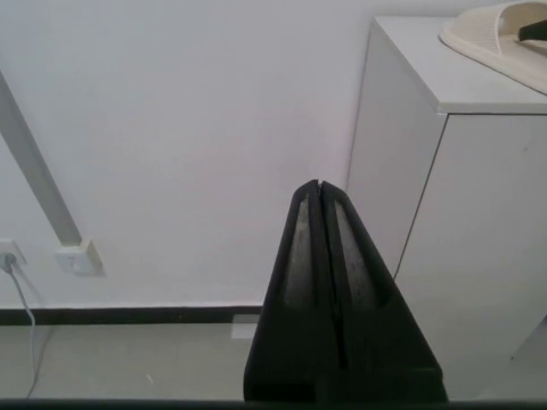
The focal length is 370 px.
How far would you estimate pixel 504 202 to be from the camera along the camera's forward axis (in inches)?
13.78

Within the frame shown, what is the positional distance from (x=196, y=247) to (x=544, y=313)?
621 millimetres

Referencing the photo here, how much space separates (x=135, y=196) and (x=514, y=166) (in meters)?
0.609

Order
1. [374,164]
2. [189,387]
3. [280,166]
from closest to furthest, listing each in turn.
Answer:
[374,164] < [280,166] < [189,387]

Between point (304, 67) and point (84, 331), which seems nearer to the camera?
point (304, 67)

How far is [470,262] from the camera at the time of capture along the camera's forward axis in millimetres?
408

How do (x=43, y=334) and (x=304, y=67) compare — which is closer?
(x=304, y=67)

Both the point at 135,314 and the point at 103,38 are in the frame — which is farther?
the point at 135,314

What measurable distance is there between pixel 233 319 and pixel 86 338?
37.0cm

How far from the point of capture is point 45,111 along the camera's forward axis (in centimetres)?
59.7

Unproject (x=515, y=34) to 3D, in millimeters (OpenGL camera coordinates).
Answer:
(249, 176, -373)

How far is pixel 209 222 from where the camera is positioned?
751 millimetres

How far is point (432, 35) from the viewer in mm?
419

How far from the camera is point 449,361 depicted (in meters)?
0.580

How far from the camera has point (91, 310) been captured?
0.933m

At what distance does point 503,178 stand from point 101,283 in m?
0.841

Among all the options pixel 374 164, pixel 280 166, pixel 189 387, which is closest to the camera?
pixel 374 164

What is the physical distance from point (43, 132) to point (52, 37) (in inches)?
6.43

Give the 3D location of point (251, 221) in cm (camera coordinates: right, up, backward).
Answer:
(-4.5, -3.3, -74.8)

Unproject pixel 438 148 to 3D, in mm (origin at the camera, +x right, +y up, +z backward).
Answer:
(136, 47, -304)

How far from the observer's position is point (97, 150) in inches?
25.24

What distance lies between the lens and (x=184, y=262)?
829 mm

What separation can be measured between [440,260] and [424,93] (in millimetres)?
184
